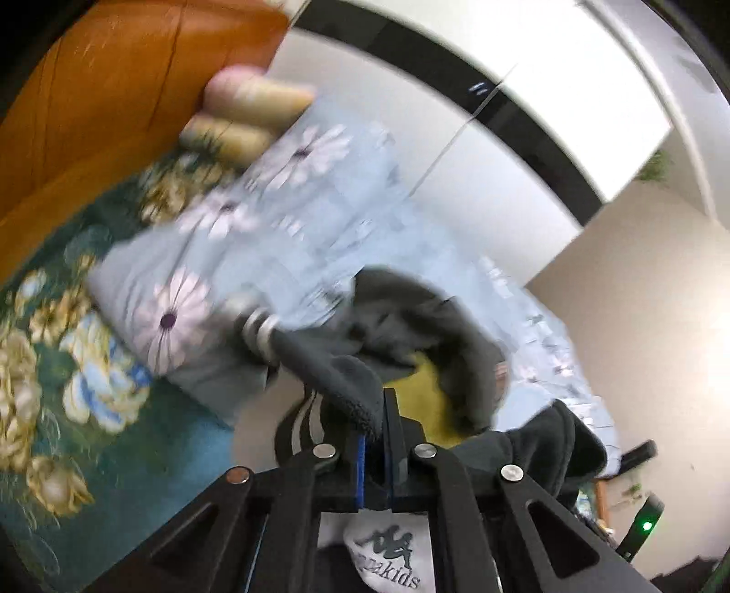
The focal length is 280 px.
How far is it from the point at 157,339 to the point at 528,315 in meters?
1.36

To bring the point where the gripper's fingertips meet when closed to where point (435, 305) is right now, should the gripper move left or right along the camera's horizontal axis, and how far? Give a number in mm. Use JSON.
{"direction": "right", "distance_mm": 116}

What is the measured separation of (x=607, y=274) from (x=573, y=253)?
540 mm

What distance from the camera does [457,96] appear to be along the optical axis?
3.391ft

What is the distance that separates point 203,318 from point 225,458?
21.3 centimetres

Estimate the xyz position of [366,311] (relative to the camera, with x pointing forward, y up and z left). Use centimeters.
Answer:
(47.5, 1.1, 0.4)

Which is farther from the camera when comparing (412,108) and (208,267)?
(412,108)

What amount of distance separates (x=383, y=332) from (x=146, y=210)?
0.61 meters

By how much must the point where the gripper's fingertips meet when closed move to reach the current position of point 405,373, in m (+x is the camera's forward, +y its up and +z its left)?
(0.309, -0.054, -0.058)

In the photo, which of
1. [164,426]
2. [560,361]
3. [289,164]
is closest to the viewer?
[164,426]

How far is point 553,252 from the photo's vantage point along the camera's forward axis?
1.59 m

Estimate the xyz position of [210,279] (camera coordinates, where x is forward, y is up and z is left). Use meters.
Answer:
(0.411, 0.064, 0.263)

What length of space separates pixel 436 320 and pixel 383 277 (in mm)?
125

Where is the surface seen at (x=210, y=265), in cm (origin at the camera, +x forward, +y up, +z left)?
(42.3, 9.1, 27.3)

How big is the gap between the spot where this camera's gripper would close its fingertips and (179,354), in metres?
0.34

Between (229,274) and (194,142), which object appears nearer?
(229,274)

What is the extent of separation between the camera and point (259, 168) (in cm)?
59.2

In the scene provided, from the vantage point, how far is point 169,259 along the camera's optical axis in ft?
1.25

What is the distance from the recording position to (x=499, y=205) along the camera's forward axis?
1.43m

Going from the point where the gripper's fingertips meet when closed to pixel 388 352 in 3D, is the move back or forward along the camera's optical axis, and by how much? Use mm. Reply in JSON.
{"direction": "forward", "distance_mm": 300}

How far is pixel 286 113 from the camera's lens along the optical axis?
24.10 inches

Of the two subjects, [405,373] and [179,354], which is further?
[405,373]

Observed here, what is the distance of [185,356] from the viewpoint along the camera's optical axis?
1.104 feet

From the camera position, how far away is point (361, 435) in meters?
0.09

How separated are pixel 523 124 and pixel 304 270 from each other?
1.46 m

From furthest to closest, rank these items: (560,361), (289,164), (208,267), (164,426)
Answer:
(560,361)
(289,164)
(208,267)
(164,426)

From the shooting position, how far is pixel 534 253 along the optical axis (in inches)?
63.56
